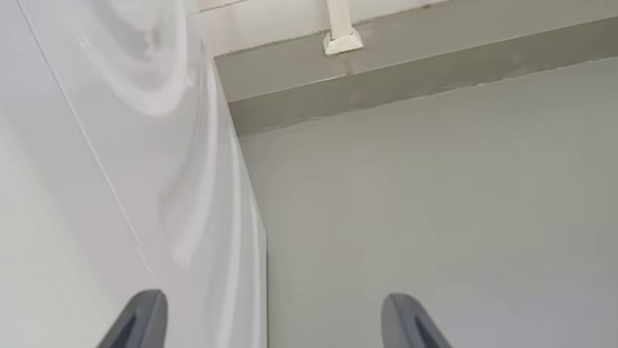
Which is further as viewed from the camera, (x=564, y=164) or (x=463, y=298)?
(x=564, y=164)

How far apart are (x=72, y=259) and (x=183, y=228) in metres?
0.15

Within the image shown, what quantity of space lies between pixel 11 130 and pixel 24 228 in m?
0.04

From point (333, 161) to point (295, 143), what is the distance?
10.0 cm

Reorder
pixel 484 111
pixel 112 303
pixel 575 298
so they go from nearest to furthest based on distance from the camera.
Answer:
pixel 112 303 < pixel 575 298 < pixel 484 111

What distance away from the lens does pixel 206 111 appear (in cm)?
51.6

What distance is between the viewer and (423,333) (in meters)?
0.09

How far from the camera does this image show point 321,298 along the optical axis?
641mm

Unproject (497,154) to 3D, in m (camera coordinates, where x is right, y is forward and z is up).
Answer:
(0.276, 0.825, 0.026)

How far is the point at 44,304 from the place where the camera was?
22.5 centimetres

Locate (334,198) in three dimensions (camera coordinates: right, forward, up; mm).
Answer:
(40, 806, -39)

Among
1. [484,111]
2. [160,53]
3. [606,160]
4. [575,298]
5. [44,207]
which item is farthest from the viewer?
[484,111]

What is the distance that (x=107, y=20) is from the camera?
29.7cm

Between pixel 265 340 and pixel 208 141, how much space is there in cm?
23.8

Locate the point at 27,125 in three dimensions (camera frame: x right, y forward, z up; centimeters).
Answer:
(-10.5, 19.6, 1.8)

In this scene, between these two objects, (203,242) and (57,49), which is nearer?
(57,49)

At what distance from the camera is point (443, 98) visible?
1.00 metres

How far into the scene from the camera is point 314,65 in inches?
39.67

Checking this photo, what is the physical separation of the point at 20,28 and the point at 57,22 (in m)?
0.03

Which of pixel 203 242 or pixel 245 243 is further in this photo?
pixel 245 243

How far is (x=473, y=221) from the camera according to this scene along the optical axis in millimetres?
711

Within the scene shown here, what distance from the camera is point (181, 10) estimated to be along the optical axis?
1.621ft

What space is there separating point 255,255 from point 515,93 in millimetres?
575
